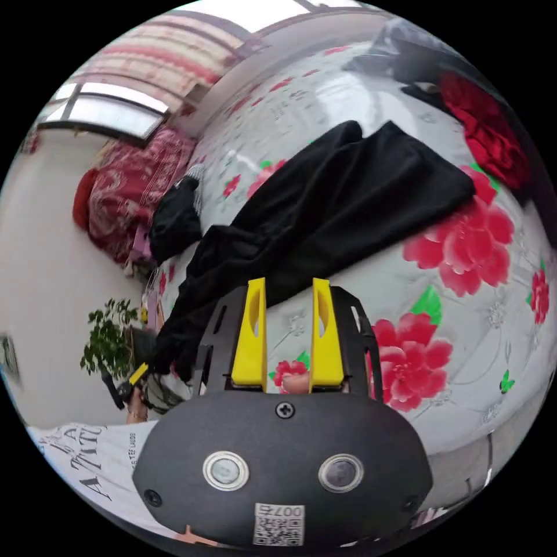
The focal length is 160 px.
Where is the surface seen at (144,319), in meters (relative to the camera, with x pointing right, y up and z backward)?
(-0.819, -0.228, -0.800)

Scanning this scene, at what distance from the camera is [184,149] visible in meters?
0.891

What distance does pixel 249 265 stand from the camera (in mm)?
276

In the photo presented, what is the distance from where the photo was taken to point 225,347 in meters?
0.071

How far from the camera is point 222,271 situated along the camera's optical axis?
0.990 ft

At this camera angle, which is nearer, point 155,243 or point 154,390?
point 155,243

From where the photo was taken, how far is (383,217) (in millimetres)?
176

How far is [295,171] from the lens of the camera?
0.254 meters

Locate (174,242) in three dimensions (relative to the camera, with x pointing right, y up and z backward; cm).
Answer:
(-36.1, 14.5, -50.2)

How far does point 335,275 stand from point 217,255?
0.246 metres

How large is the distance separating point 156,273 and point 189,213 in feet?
1.942

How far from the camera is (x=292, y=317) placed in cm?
24.1

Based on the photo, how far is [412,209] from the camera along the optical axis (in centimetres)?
15.2

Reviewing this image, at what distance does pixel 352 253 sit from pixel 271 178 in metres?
0.218

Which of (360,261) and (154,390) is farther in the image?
(154,390)

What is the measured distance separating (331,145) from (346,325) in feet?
1.005

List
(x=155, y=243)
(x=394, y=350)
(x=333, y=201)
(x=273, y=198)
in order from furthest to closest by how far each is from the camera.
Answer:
(x=155, y=243) → (x=273, y=198) → (x=333, y=201) → (x=394, y=350)

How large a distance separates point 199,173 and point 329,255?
2.407 feet

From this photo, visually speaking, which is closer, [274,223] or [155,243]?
[274,223]

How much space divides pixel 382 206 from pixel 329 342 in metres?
0.204

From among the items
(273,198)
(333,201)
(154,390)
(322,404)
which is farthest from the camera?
(154,390)

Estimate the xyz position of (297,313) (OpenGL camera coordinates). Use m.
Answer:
(0.031, -0.044, -0.237)

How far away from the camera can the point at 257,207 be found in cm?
29.8
